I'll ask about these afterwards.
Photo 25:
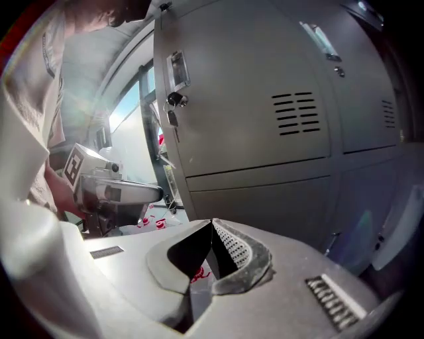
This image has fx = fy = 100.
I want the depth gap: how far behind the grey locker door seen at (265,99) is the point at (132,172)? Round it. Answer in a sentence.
From the viewpoint, the point at (132,172) is farther than the grey locker door seen at (265,99) by approximately 142 centimetres.

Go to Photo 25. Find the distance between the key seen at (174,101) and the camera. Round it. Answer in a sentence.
The distance between the lens and the key seen at (174,101) is 14 centimetres.

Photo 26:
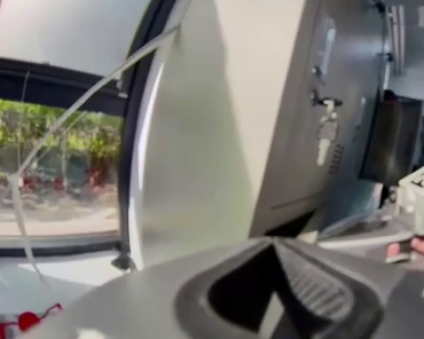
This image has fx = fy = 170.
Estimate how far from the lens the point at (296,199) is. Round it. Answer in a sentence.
The point at (296,199) sits 22 centimetres from the camera.

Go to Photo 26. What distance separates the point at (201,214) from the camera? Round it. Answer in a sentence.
The point at (201,214) sits 24 centimetres from the camera.

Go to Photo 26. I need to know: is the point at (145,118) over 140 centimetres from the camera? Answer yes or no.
No

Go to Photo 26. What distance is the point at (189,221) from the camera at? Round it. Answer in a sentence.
Looking through the camera, the point at (189,221) is about 27 centimetres away.

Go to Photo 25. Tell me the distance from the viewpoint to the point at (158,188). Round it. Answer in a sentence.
The point at (158,188) is at a depth of 14 centimetres.

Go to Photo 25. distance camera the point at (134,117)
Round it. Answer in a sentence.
The point at (134,117) appears at a camera distance of 121 centimetres.

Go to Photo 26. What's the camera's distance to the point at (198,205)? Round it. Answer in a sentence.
Measured from the camera, the point at (198,205) is 25 centimetres away.

